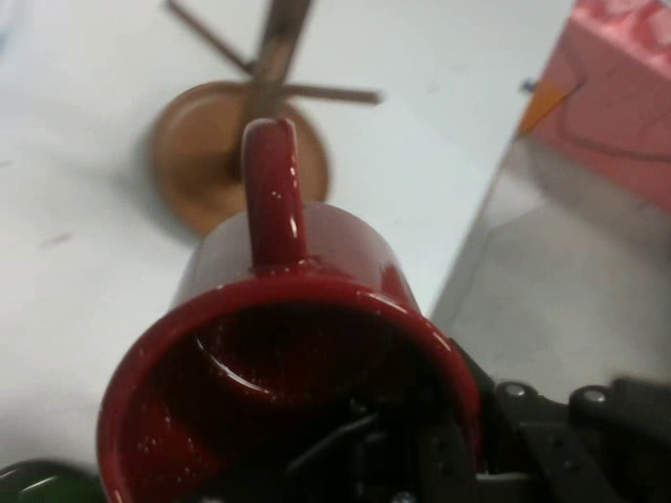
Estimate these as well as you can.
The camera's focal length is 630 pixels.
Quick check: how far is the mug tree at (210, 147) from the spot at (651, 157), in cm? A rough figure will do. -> 108
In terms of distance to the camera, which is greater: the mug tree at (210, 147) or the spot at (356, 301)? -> mug tree at (210, 147)
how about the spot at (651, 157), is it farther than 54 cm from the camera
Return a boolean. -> true
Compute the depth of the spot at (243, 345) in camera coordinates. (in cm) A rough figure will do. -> 18
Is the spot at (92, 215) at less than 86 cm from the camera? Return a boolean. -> true
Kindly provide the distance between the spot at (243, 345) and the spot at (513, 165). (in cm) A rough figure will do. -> 129
